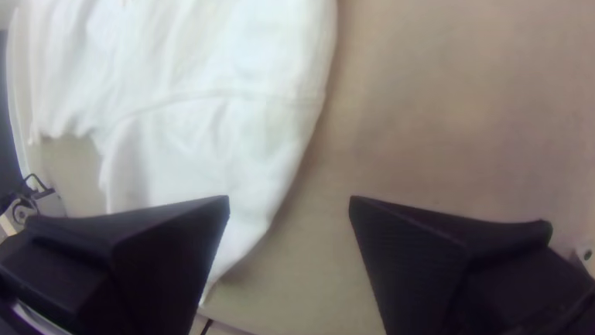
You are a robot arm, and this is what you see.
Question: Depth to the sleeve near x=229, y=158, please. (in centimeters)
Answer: 15.3 centimeters

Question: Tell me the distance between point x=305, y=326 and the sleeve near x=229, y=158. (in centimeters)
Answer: 14.8 centimeters

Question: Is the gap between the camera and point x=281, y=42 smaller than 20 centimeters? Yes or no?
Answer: Yes

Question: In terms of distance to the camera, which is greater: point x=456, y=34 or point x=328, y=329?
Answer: Point x=328, y=329

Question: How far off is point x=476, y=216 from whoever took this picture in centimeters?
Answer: 11.4 centimeters

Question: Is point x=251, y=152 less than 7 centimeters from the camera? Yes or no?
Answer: No

